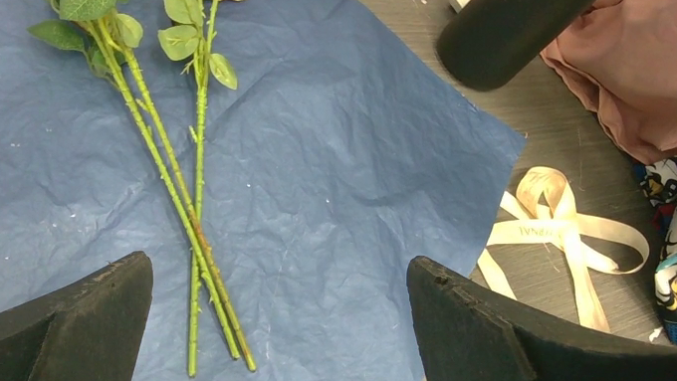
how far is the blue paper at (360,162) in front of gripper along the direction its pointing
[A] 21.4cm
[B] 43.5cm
[A] 21.4cm
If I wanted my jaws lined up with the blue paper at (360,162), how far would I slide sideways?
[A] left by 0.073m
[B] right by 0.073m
[B] right by 0.073m
